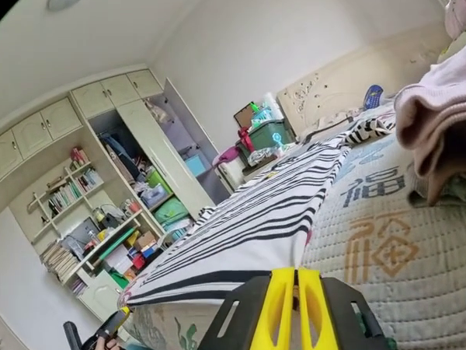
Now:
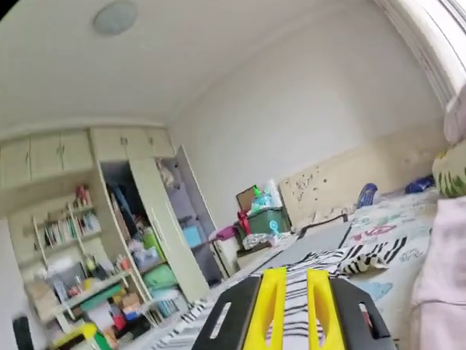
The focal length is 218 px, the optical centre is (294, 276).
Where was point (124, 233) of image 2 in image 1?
[127, 178]
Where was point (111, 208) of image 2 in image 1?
[109, 158]
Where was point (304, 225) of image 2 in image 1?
[309, 133]
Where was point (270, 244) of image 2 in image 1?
[276, 156]
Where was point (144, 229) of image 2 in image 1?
[147, 169]
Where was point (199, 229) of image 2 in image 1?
[201, 157]
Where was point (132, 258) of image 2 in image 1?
[140, 199]
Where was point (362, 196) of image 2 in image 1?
[367, 98]
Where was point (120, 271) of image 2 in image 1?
[131, 215]
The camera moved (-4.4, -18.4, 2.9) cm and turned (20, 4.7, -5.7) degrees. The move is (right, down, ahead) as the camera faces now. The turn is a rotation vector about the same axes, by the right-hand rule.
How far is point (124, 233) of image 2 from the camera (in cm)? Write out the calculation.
In image 1: (127, 178)
Lens distortion: too large to triangulate
Depth ≈ 304.4 cm
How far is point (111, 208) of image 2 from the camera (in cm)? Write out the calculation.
In image 1: (109, 158)
Lens distortion: too large to triangulate
Depth ≈ 279.4 cm
